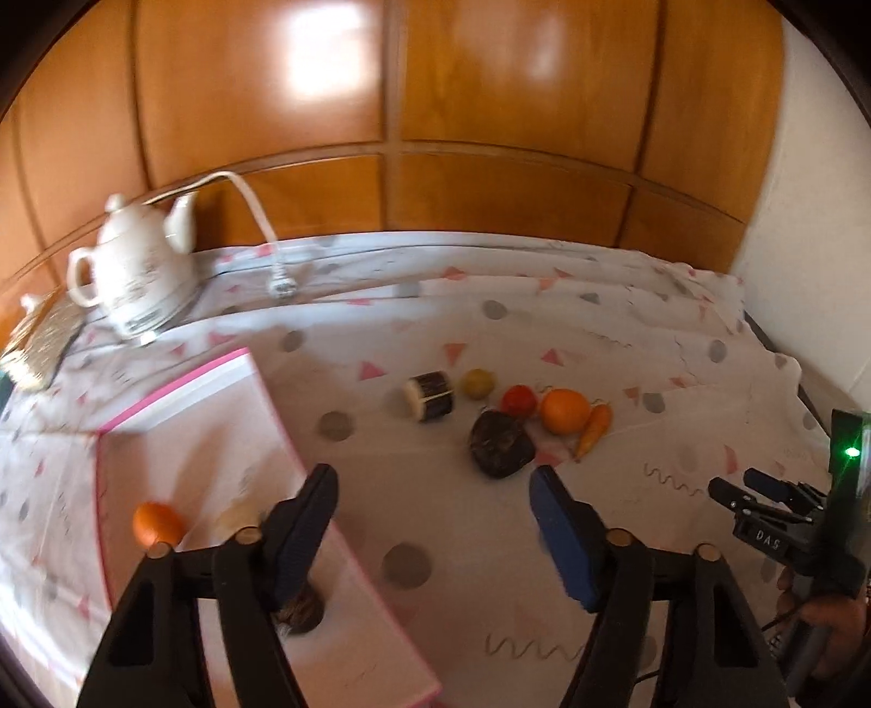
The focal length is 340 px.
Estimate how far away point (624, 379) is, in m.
0.316
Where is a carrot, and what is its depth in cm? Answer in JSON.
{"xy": [594, 428], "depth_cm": 25.4}
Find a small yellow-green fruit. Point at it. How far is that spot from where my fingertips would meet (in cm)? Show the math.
Where the fingertips would meet: pixel (431, 467), depth ≈ 13.1 cm
Small yellow-green fruit: pixel (478, 383), depth ≈ 27.7 cm
Ahead = object depth - fingertip depth = 27.7 - 13.1 = 14.6 cm
Right of the fingertips ≈ 3.8 cm
Down from the fingertips ≈ -3.2 cm
Total distance = sqrt(ahead^2 + right^2 + down^2) = sqrt(14.6^2 + 3.8^2 + (-3.2)^2) = 15.4 cm
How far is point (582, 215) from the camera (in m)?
0.451
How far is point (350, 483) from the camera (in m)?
0.224
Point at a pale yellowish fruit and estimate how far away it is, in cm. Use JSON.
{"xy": [238, 516], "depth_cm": 17.2}
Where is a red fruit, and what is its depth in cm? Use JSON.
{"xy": [519, 401], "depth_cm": 26.4}
